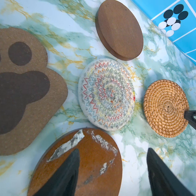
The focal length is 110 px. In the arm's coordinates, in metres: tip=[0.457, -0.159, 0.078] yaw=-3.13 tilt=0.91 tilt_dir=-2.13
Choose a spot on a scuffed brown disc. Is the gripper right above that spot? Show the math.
Scuffed brown disc: at (95, 161)
Going straight down, the gripper lands at: (87, 144)
Offset right in the image ≈ 0.011 m
Offset up in the image ≈ -0.019 m
Image right, in the arm's axes = (cos(yaw), sin(yaw)) = (cos(-3.13), sin(-3.13)) = (-1.000, -0.012)
Image up, in the arm's axes = (-sin(yaw), cos(yaw)) = (0.012, -1.000)
Move = offset right × image right + offset up × image up = 0.011 × (-1.000, -0.012) + (-0.019) × (0.012, -1.000) = (-0.011, 0.019) m
Target = tip + move = (0.457, -0.159) + (-0.011, 0.019) = (0.446, -0.140) m
Length of the move = √((-0.011)² + 0.019²) = 0.022 m
Lined up (within 0.02 m)? 0.022 ≥ 0.02, so no
